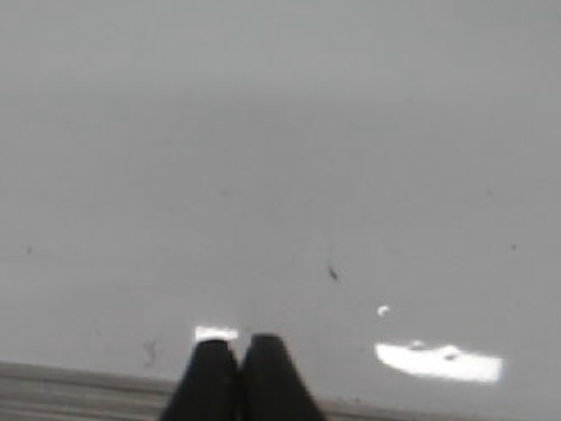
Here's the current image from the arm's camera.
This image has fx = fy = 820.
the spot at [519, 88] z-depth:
18.0 cm
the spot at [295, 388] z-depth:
9.7 cm
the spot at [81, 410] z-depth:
17.3 cm
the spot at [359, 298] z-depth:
17.8 cm
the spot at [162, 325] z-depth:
17.9 cm
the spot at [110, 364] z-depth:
17.7 cm
